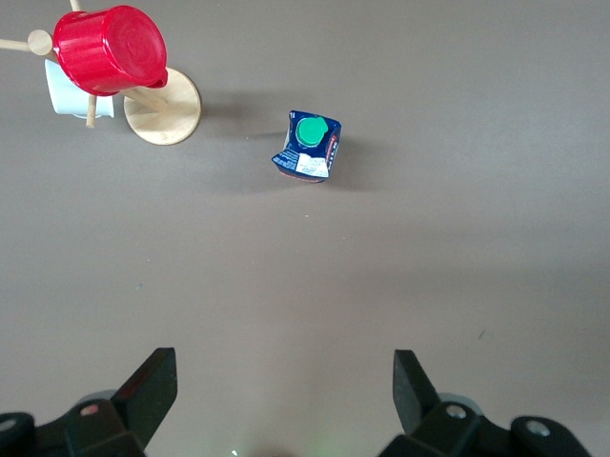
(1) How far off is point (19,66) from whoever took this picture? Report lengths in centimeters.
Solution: About 60.0 centimeters.
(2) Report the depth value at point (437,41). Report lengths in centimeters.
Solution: About 59.7 centimeters.
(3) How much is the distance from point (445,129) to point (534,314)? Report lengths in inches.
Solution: About 14.7 inches.
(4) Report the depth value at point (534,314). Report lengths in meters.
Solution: About 0.666 meters.
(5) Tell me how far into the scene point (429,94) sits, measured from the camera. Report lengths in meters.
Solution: About 0.609 meters.
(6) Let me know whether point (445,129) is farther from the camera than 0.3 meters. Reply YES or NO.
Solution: YES.
